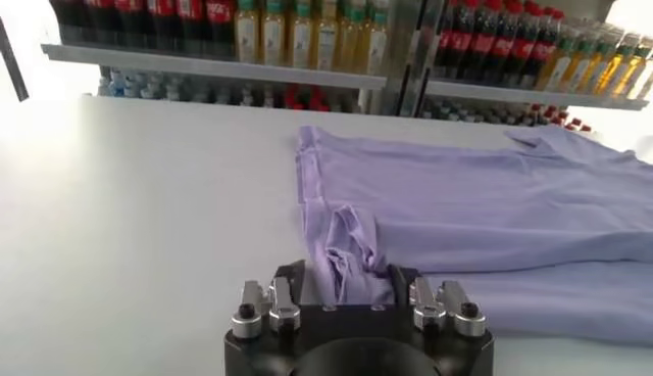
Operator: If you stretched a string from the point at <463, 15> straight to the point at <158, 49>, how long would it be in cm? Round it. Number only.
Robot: 79
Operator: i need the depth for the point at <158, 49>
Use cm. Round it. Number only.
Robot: 84
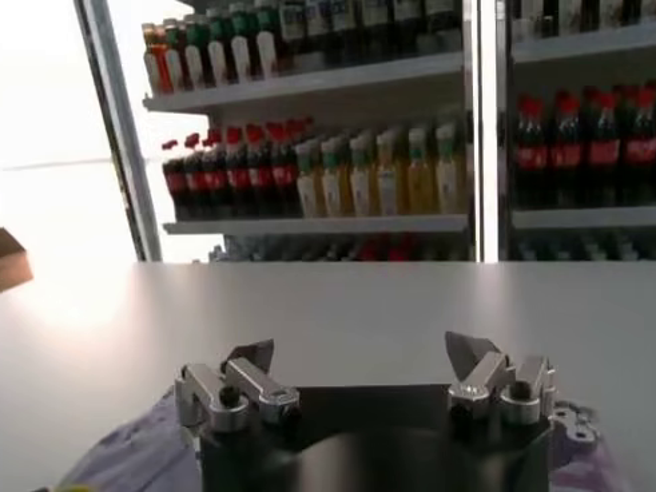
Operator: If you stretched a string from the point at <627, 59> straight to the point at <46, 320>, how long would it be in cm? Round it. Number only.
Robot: 135
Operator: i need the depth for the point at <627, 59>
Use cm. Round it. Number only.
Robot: 107
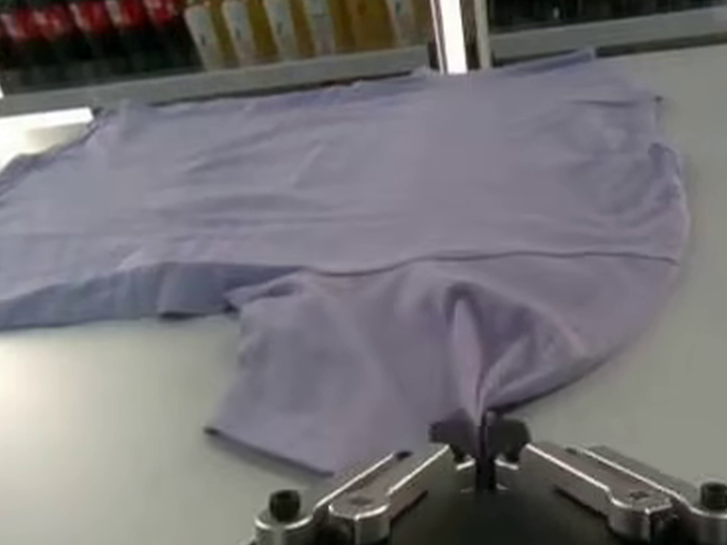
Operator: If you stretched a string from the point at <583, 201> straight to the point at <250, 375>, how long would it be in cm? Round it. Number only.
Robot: 21
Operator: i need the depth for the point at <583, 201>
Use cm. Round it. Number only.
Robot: 36
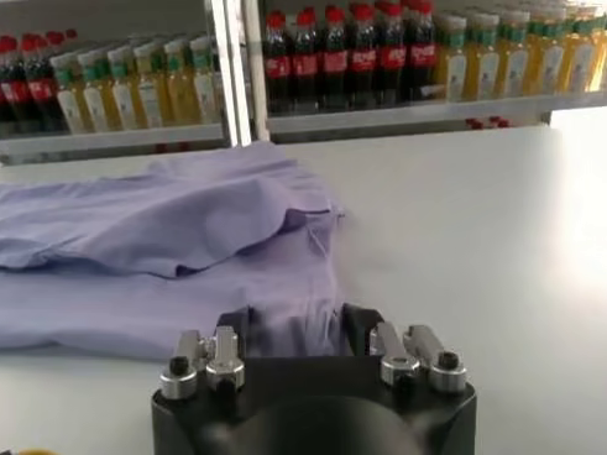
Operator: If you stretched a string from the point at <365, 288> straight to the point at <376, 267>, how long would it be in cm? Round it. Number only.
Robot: 3
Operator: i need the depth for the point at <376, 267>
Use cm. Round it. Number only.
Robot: 28
